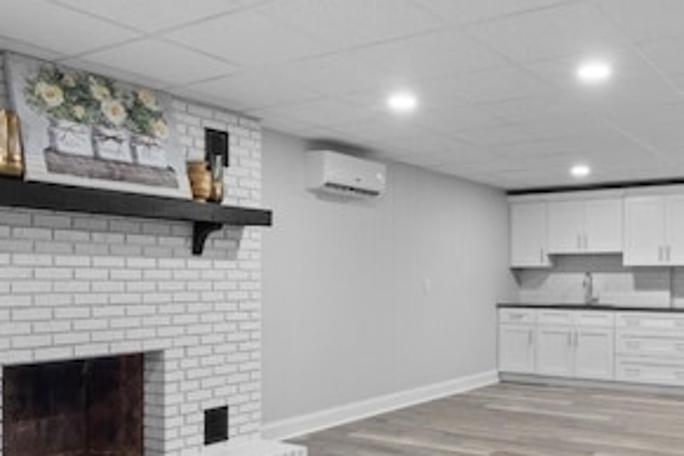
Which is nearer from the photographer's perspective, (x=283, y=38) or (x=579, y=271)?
(x=283, y=38)

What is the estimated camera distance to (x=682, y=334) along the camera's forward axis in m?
7.15

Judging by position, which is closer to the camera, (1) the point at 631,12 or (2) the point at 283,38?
(1) the point at 631,12

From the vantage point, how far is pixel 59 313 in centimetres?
414

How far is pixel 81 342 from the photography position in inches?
167

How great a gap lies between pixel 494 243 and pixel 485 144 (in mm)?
2964

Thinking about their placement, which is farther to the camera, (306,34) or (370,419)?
(370,419)

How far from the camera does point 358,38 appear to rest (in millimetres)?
3433

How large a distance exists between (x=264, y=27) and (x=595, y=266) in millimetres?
6353

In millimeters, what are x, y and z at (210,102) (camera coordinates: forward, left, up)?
(4855, 802, 788)

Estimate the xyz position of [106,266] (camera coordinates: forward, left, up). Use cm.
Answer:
(438, 131, -23)

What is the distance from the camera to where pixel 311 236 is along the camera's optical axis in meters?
5.94

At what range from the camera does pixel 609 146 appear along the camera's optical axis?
5760 mm

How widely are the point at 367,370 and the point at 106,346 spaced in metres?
2.69

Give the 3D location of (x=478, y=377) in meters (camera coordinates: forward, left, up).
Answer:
(8.09, -1.58, -1.72)

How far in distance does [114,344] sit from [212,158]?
130cm

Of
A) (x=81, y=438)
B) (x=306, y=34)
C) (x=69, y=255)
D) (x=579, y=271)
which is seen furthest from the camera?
(x=579, y=271)

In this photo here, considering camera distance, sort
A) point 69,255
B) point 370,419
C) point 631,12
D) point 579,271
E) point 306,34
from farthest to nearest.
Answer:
point 579,271 → point 370,419 → point 69,255 → point 306,34 → point 631,12

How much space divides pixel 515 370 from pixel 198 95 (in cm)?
531

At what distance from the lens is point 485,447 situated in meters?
5.18

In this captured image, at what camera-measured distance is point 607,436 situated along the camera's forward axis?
17.8 ft

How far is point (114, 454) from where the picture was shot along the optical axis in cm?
495

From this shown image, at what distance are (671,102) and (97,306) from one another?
11.7 ft
